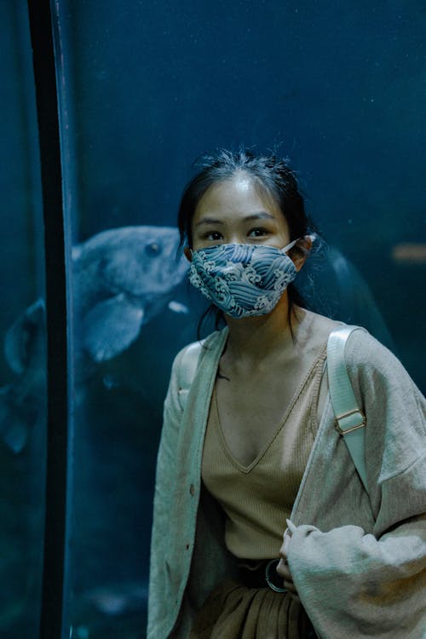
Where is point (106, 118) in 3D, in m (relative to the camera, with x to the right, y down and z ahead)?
(-0.44, -0.83, 2.80)

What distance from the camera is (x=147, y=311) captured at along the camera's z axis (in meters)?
2.79

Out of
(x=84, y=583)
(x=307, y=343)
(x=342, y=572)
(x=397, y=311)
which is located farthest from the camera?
(x=84, y=583)

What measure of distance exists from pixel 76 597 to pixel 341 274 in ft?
5.81

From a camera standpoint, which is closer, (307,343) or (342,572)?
(342,572)

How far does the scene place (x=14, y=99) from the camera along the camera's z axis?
9.48 feet

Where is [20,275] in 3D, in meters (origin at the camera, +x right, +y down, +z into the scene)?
(-0.83, -0.19, 2.95)

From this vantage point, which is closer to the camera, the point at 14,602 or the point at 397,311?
the point at 397,311

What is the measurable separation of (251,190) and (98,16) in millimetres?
1386

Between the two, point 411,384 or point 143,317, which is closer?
point 411,384

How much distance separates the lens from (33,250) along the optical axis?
9.64 ft

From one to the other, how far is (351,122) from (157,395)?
1318 mm

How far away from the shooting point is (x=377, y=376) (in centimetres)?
165

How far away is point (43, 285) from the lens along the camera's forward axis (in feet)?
9.66

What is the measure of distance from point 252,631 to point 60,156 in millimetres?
1993

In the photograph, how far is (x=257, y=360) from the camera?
6.40 ft

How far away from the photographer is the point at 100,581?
2873 millimetres

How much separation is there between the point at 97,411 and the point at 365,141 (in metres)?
1.53

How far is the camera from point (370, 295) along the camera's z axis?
246cm

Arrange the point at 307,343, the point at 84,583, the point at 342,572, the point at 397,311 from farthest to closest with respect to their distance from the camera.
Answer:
the point at 84,583 → the point at 397,311 → the point at 307,343 → the point at 342,572

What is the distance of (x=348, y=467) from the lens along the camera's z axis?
168 cm

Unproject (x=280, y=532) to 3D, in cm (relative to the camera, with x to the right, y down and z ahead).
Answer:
(18, 56, 177)

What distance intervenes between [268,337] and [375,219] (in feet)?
2.59
